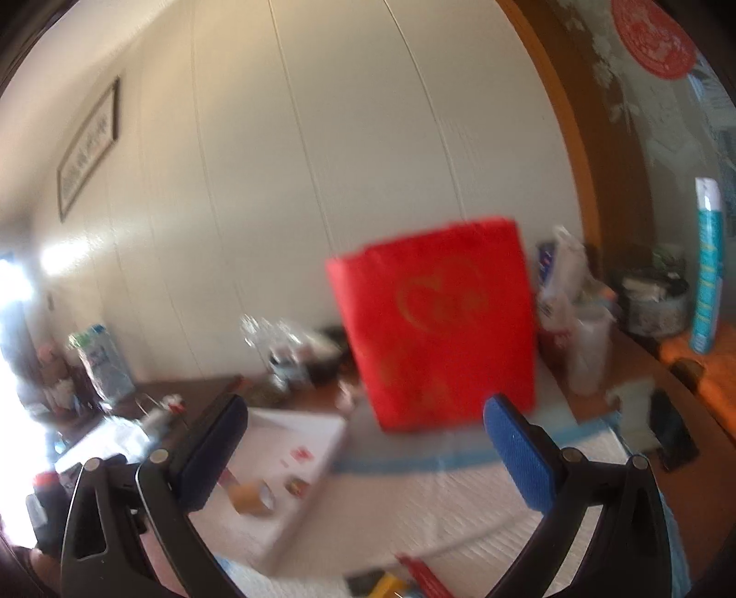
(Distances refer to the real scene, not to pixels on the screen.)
[INFO] pixel (564,290) to pixel (274,370) dist: 67.6 centimeters
[INFO] direct distance pixel (438,483)–pixel (433,482): 0.8 centimeters
[INFO] pixel (433,482) depth (from camera): 32.2 centimeters
[INFO] pixel (564,290) z-depth: 43.4 centimeters
[INFO] depth diff pixel (274,370) - pixel (250,538): 41.3 centimeters
[INFO] pixel (536,279) distance from viewpoint: 73.1 centimeters
[INFO] camera range to pixel (394,529): 26.5 centimeters
